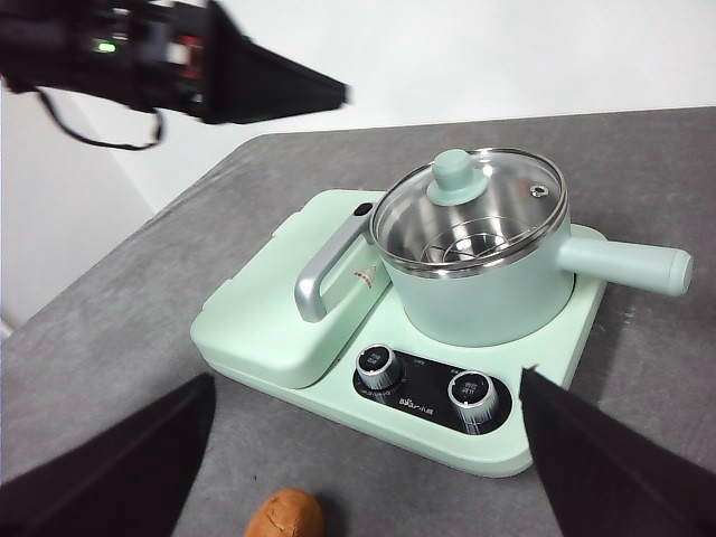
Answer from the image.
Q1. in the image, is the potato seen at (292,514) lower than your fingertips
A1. yes

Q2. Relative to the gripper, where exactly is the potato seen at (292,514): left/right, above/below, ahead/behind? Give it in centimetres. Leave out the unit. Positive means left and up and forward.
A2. [5.5, -22.8, 17.3]

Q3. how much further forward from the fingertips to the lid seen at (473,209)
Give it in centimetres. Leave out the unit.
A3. 27.4

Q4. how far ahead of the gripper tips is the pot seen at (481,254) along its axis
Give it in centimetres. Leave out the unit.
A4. 24.5

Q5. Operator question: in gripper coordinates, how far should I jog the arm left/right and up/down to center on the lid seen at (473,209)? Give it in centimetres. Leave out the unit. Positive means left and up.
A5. [-8.2, -2.7]

